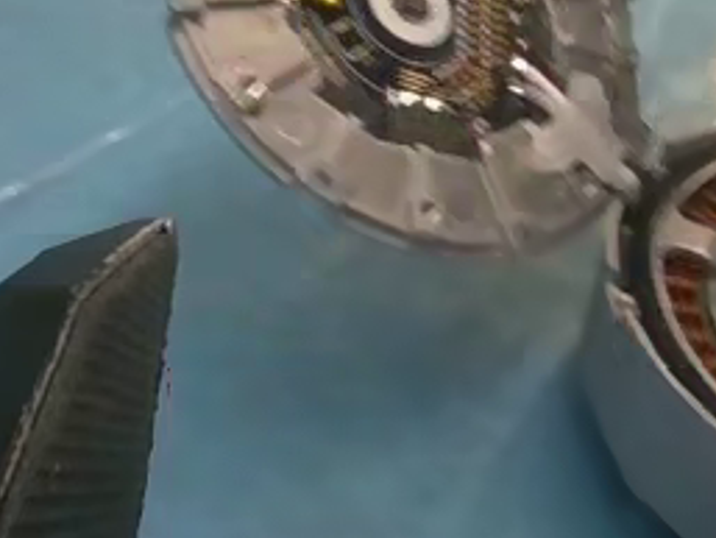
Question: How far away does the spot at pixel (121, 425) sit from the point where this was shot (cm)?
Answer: About 8.7 centimeters.

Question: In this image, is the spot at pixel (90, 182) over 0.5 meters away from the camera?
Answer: Nope.

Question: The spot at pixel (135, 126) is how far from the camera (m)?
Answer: About 0.247 meters.

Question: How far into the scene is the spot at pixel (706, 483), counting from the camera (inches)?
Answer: About 6.1 inches.

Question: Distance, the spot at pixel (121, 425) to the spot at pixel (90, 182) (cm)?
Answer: About 15.4 centimeters.

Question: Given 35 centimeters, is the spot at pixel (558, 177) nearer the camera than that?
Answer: Yep.

